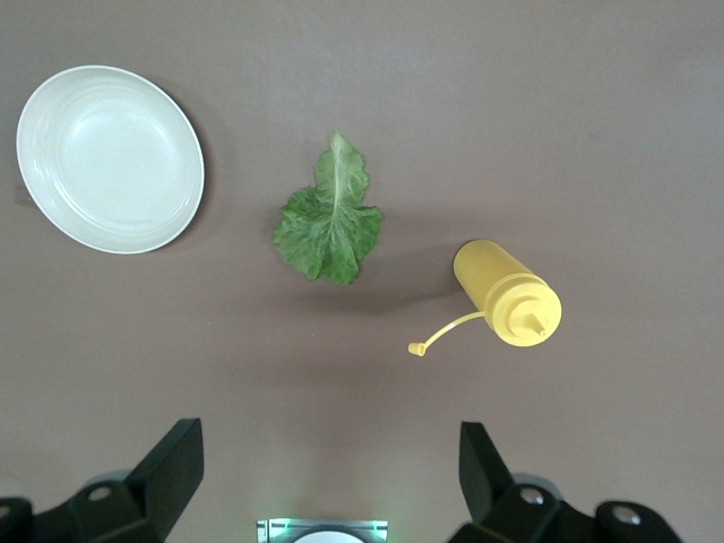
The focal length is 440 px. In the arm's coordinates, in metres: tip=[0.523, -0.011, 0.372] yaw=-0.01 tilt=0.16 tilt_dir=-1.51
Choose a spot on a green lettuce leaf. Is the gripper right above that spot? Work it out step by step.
Green lettuce leaf: at (325, 234)
Spot straight below the gripper: (348, 240)
Offset right in the picture: about -0.027 m
Offset up in the picture: about 0.009 m
Picture right, in the arm's axes = (cos(yaw), sin(yaw)) = (cos(-0.01), sin(-0.01)) = (1.000, -0.010)
Picture up, in the arm's axes = (-sin(yaw), cos(yaw)) = (0.010, 1.000)
Move = offset right * picture right + offset up * picture up = -0.027 * (1.000, -0.010) + 0.009 * (0.010, 1.000) = (-0.027, 0.009) m
New position = tip + move = (0.523, -0.011) + (-0.027, 0.009) = (0.496, -0.002) m
Length of the move = sqrt((-0.027)^2 + 0.009^2) = 0.028 m
Lined up (within 0.02 m)? 0.028 >= 0.02, so no
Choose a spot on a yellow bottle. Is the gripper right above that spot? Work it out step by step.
Yellow bottle: at (518, 306)
Spot straight below the gripper: (348, 240)
Offset right in the picture: about 0.146 m
Offset up in the picture: about -0.027 m
Picture right, in the arm's axes = (cos(yaw), sin(yaw)) = (cos(-0.01), sin(-0.01)) = (1.000, -0.010)
Picture up, in the arm's axes = (-sin(yaw), cos(yaw)) = (0.010, 1.000)
Move = offset right * picture right + offset up * picture up = 0.146 * (1.000, -0.010) + (-0.027) * (0.010, 1.000) = (0.146, -0.028) m
New position = tip + move = (0.523, -0.011) + (0.146, -0.028) = (0.669, -0.039) m
Length of the move = sqrt(0.146^2 + (-0.028)^2) = 0.149 m
Lined up (within 0.02 m)? 0.149 >= 0.02, so no
